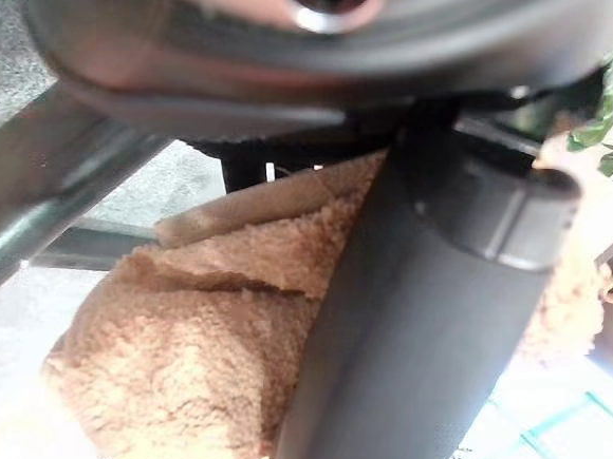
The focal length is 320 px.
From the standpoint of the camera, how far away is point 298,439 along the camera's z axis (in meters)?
0.080

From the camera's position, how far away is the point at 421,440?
63mm

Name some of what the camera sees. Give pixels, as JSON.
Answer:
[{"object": "cloth", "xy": [204, 352]}]

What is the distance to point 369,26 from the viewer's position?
47mm

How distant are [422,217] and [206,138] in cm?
5.0

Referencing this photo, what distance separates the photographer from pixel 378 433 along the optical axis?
0.067 metres

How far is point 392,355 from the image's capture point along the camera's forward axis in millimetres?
64

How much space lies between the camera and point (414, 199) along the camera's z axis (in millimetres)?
62

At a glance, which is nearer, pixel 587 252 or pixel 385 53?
pixel 385 53

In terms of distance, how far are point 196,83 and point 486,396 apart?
0.079m

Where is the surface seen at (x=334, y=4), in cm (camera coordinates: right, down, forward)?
(0.4, -3.0, 4.5)

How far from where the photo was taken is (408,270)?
6.3cm

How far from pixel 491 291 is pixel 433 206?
0.059 feet

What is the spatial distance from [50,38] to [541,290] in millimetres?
86

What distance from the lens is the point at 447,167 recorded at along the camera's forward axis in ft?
0.191

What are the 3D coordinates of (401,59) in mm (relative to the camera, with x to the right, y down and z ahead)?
(14, -26, 51)

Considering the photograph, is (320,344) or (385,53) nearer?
(385,53)
